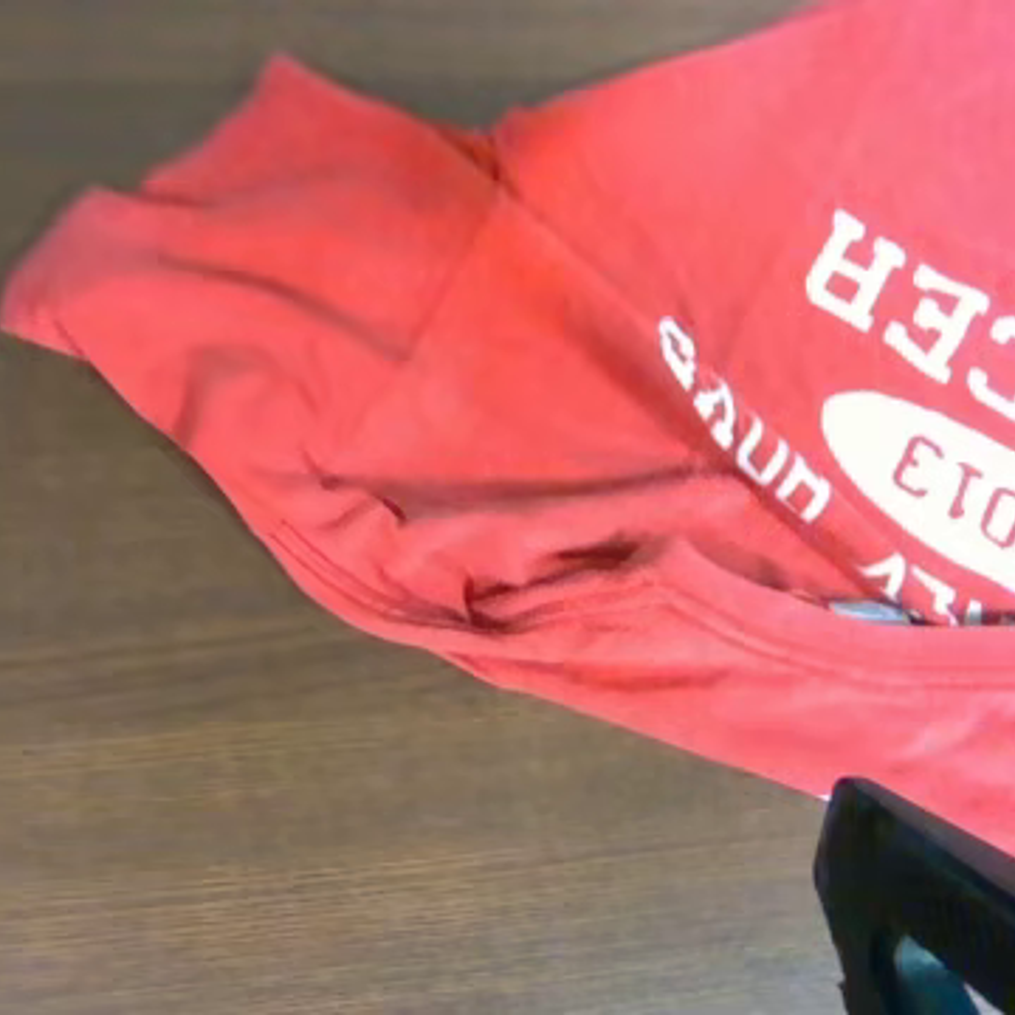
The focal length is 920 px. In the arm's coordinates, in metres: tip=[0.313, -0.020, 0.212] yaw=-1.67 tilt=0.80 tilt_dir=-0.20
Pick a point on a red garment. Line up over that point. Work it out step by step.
Red garment: at (762, 342)
Going straight down, the gripper lands at: (313, 829)
Offset right in the image ≈ 0.183 m
Offset up in the image ≈ 0.197 m
Image right, in the arm's axes = (cos(yaw), sin(yaw)) = (cos(-1.67), sin(-1.67)) = (-0.099, -0.995)
Image up, in the arm's axes = (-sin(yaw), cos(yaw)) = (0.995, -0.099)
Move = offset right × image right + offset up × image up = 0.183 × (-0.099, -0.995) + 0.197 × (0.995, -0.099) = (0.178, -0.202) m
New position = tip + move = (0.313, -0.020) + (0.178, -0.202) = (0.491, -0.222) m
Distance to move = √(0.178² + (-0.202)²) = 0.269 m
Lined up already (within 0.02 m)? 0.269 ≥ 0.02, so no
